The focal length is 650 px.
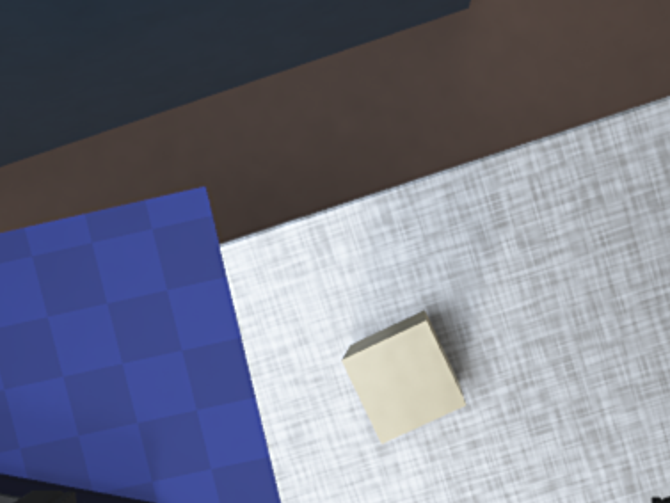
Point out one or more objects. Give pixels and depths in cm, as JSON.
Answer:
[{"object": "cube", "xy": [402, 377], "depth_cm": 30.4}]

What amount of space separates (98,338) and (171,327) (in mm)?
41

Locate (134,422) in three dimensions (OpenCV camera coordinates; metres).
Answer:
(-0.110, 0.095, 0.368)

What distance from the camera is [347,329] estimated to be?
1.157ft

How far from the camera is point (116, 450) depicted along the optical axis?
37.0cm

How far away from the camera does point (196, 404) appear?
364mm

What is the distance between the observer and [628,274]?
333mm

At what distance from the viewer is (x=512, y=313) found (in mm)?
341

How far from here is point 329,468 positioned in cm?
35.6

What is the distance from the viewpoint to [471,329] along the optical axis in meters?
0.344

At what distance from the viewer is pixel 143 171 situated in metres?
1.258

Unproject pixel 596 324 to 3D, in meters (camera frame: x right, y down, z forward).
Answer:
(0.142, 0.039, 0.336)
